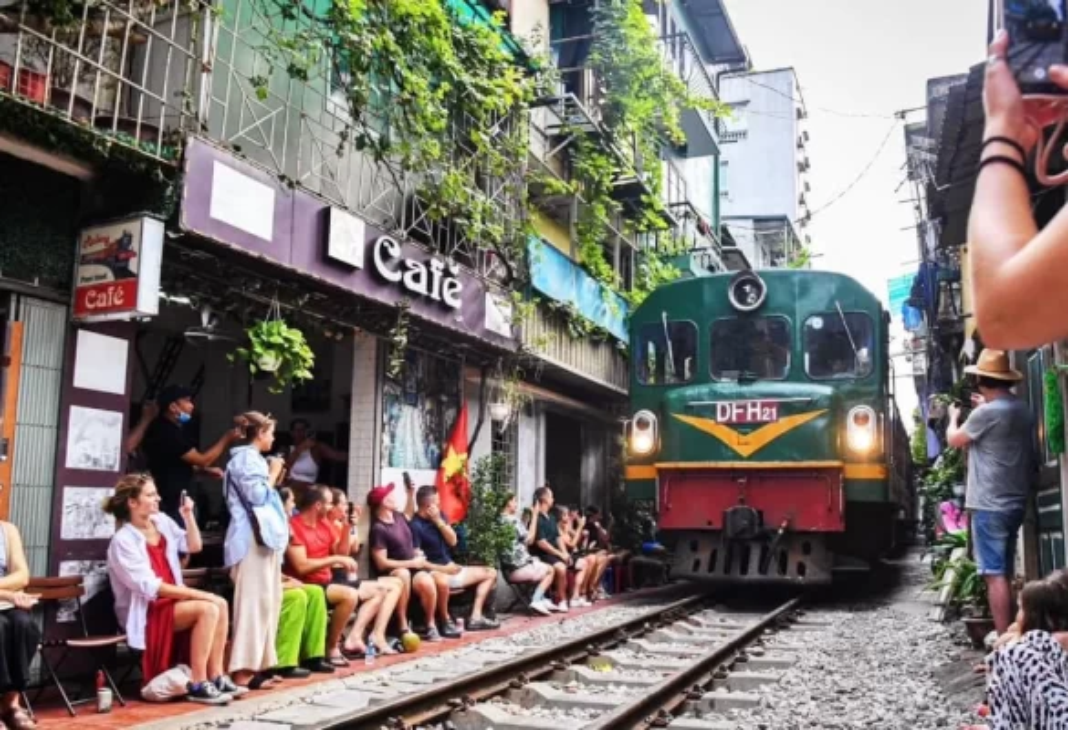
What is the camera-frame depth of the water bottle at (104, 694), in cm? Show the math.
Edges: (102, 670), (104, 712)
Real span across the line of sight ≈ 24.1 cm
Span in pixels = √((104 − 102)² + (712 − 670)²) = 42 px
Focal length ≈ 970 px
Depth = focal length × real span / span in pixels = 970 × 24.1 / 42 = 556.6 cm
